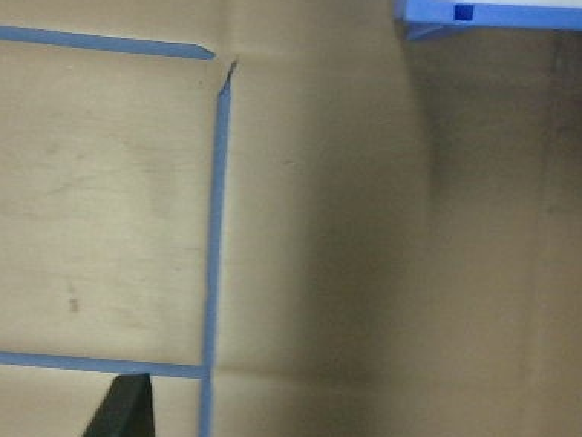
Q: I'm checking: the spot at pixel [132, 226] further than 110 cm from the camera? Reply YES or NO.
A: NO
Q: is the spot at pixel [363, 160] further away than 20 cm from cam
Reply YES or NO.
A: YES
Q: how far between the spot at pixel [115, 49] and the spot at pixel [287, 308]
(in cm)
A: 22.1 cm
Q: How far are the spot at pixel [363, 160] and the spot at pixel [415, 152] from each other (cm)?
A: 3.8 cm
